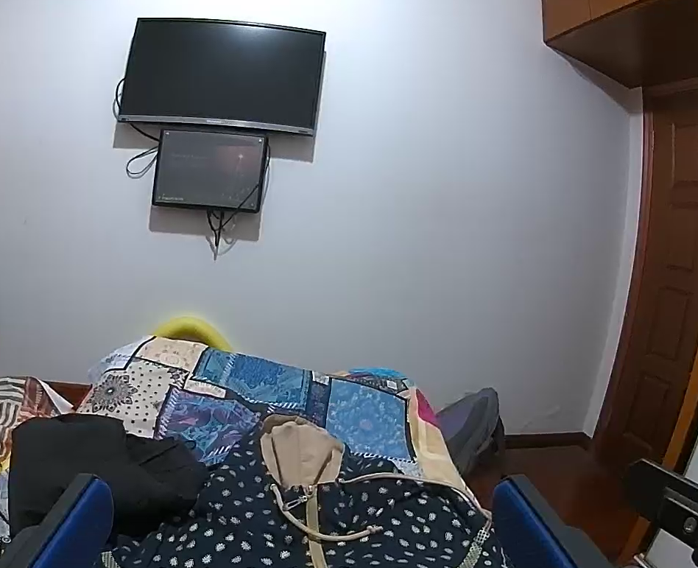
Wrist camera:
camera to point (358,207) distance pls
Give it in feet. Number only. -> 5.8
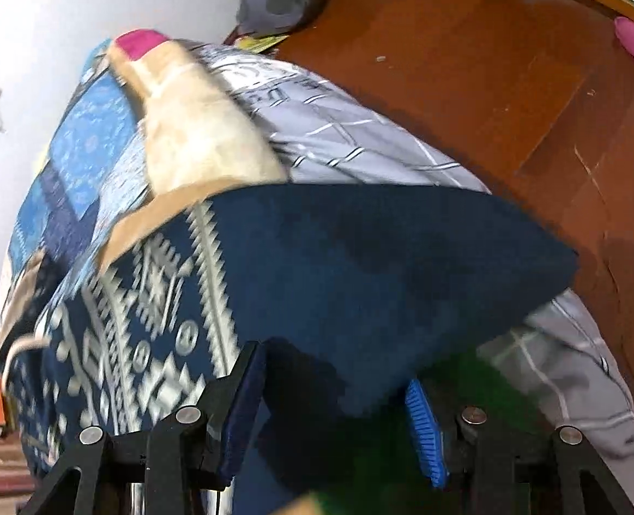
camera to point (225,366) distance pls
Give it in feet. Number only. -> 0.4
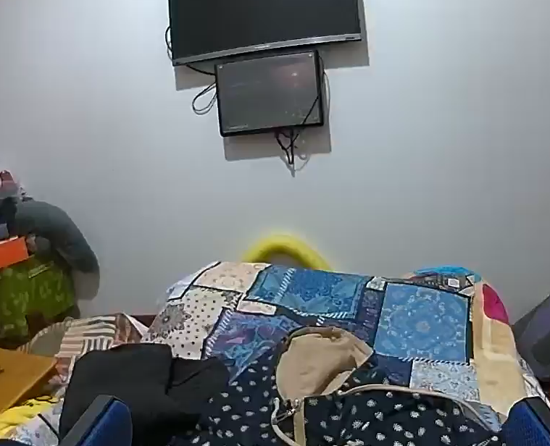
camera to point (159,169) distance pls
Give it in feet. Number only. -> 6.0
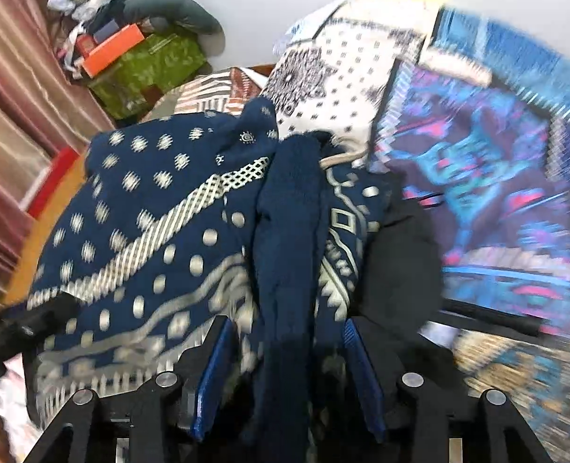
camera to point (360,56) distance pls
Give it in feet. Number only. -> 0.9
